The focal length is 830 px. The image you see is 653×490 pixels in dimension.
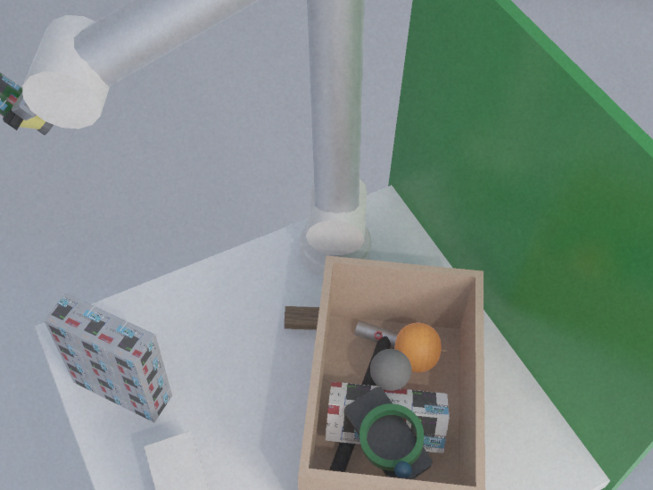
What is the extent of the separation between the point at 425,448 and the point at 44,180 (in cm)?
193.0

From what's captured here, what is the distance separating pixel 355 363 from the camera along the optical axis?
1.450 metres

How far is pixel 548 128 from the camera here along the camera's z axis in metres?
1.140

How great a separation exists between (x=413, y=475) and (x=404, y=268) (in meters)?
0.331

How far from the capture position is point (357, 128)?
130.1 centimetres

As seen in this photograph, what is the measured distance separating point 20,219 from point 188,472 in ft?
5.625

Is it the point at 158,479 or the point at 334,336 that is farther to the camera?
the point at 334,336

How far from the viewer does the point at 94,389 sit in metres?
1.393

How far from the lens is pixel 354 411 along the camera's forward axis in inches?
50.65

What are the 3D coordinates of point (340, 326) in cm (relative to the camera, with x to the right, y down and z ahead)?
(2.5, 14.6, 149.4)

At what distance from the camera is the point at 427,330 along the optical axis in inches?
54.32

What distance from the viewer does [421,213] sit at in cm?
161.8

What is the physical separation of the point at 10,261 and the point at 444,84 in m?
1.752

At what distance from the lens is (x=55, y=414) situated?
2304 millimetres

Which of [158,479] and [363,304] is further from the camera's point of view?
[363,304]

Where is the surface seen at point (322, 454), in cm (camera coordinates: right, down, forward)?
(-0.6, 34.1, 135.0)

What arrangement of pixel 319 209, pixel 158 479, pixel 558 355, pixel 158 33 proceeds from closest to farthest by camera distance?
pixel 158 33 < pixel 158 479 < pixel 558 355 < pixel 319 209

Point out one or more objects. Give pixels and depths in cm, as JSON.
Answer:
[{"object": "box", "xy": [178, 477], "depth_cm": 124.0}, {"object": "ball", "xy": [391, 369], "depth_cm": 130.6}]
